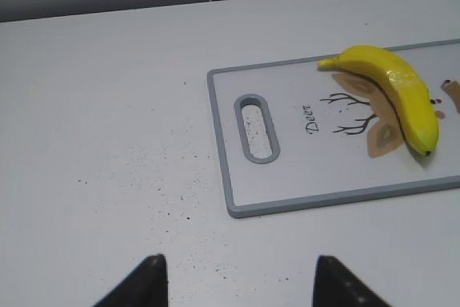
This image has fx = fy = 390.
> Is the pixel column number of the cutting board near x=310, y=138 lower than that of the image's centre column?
no
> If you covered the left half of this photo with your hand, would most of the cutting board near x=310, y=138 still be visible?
yes
